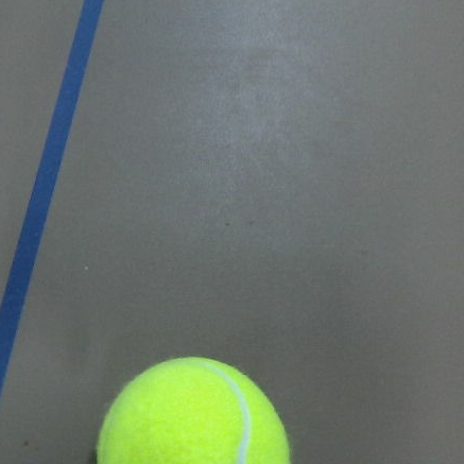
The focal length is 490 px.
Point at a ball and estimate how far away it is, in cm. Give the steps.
Position in the image: (191, 410)
Edge pixels: (108, 410), (274, 410)
Size in pixels = 274 - 108 = 166 px
True size ~ 6.0 cm
Depth = focal length * true size / size in pixels = 490 * 6.0 / 166 = 17.7 cm
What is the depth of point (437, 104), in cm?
25.6
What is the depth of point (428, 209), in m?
0.24
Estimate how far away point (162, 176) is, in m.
0.24
